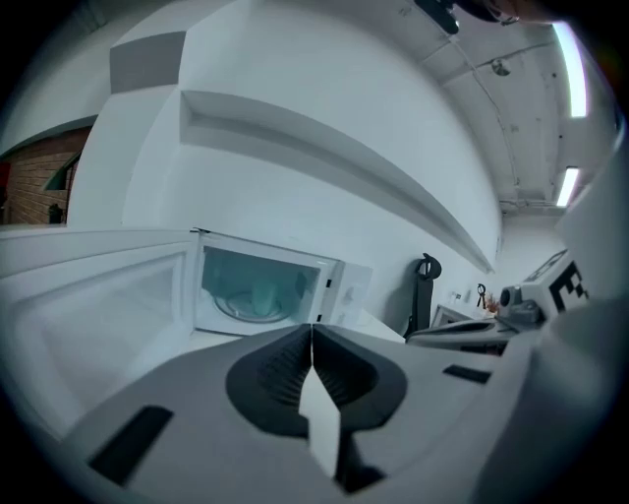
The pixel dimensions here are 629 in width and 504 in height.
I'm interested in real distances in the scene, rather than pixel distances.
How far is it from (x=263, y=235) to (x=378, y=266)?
0.637 metres

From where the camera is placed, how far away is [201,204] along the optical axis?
18.86 inches

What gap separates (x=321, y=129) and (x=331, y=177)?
0.711 feet

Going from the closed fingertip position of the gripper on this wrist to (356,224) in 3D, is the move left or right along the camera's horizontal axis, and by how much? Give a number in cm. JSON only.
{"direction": "right", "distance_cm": 19.9}

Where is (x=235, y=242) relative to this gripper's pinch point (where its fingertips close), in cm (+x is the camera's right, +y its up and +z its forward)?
(-17.8, 7.4, 18.4)

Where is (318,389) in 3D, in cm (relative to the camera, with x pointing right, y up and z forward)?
(0.8, -27.7, 23.6)

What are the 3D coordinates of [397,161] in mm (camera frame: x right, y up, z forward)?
(381, 417, 571)

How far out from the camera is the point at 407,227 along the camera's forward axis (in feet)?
2.817

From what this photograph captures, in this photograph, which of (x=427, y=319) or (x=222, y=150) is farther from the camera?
(x=427, y=319)

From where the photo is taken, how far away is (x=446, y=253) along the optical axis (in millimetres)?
1115

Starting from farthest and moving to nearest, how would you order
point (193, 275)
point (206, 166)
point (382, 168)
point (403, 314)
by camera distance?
point (403, 314)
point (382, 168)
point (206, 166)
point (193, 275)

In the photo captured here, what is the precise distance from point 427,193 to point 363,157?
1.449ft

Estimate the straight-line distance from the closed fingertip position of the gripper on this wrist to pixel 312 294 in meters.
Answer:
0.277

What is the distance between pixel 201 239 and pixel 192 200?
356 millimetres

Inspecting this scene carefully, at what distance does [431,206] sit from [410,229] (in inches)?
9.27

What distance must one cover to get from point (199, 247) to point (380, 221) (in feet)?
2.651

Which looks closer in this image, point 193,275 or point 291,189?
point 193,275

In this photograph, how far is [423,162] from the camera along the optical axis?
0.637 m

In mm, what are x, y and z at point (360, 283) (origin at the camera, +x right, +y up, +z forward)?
(119, -82, 377)

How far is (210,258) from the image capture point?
30.4cm

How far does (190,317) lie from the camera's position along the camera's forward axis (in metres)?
0.261

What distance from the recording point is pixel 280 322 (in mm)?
380

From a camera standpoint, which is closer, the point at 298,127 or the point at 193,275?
the point at 193,275

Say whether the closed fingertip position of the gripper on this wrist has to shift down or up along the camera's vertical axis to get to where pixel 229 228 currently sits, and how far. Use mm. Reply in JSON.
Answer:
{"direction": "up", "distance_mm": 144}

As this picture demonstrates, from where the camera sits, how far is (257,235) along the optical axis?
571 mm

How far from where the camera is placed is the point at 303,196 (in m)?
0.612

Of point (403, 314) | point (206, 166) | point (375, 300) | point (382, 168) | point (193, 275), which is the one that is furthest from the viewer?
point (403, 314)
